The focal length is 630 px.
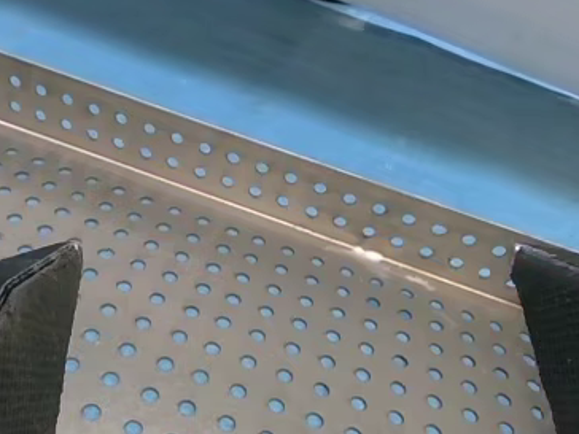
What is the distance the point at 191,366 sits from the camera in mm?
231

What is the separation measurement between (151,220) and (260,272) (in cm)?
5.6

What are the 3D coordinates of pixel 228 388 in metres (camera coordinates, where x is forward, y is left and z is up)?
(0.228, 0.022, -0.063)

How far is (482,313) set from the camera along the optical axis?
0.30 meters

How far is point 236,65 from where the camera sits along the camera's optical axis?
0.45 m

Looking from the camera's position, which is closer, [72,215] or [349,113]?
[72,215]

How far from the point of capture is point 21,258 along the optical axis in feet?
0.28

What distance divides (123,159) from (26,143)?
0.164ft

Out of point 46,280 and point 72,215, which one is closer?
point 46,280

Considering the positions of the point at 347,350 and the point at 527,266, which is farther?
the point at 347,350

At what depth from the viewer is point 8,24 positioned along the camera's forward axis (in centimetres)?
40.9

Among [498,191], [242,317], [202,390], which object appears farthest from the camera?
[498,191]

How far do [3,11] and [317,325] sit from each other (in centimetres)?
32.3

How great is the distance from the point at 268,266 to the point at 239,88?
0.18m

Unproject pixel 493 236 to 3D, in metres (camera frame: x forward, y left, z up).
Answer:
(0.304, -0.095, -0.009)

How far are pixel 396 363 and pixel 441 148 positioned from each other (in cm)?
20.9

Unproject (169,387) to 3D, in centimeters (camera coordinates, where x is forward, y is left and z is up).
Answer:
(22.1, 4.2, -6.0)

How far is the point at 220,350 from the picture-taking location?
24.3 centimetres

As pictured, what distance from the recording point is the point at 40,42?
1.313 ft

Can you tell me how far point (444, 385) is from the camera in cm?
26.2

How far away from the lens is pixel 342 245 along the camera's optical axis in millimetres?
317

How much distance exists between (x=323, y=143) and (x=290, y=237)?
0.10m

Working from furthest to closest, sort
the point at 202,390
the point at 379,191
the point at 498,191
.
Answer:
the point at 498,191 > the point at 379,191 > the point at 202,390
